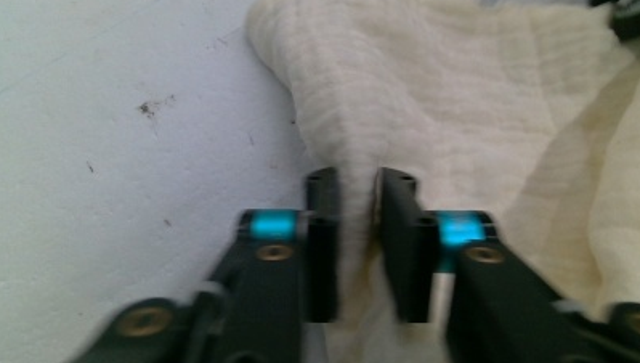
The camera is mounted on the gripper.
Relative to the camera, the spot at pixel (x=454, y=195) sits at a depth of 105 millimetres.
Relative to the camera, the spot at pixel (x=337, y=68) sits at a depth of 107 millimetres.
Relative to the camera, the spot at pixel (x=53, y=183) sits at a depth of 111 millimetres.
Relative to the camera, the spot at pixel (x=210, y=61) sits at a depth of 138 millimetres.
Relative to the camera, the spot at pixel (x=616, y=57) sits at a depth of 148 millimetres.
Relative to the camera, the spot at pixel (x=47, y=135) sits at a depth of 117 millimetres.
